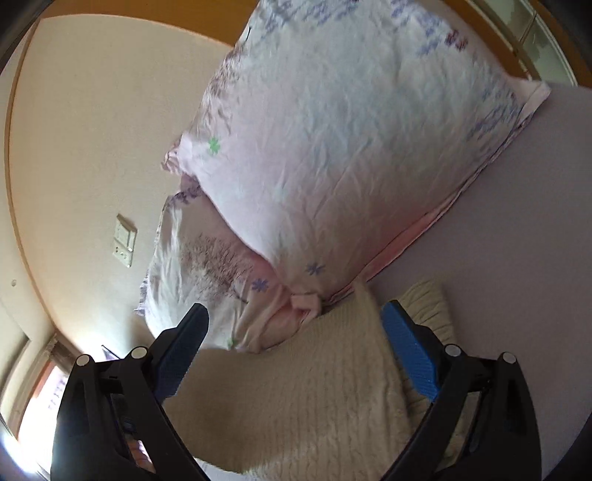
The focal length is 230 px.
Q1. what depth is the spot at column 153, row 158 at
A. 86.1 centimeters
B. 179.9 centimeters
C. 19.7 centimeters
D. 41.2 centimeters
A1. D.

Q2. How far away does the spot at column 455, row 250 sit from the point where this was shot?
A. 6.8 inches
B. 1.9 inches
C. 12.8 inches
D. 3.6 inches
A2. A.

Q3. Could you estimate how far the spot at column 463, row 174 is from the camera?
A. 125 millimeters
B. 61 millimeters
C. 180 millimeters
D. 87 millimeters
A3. C.

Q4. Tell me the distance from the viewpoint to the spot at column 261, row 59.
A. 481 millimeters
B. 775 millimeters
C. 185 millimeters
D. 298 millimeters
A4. C.

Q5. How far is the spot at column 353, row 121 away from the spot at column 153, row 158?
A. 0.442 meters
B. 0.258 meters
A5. A.

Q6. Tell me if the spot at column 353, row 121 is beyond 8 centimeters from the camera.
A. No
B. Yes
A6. B.

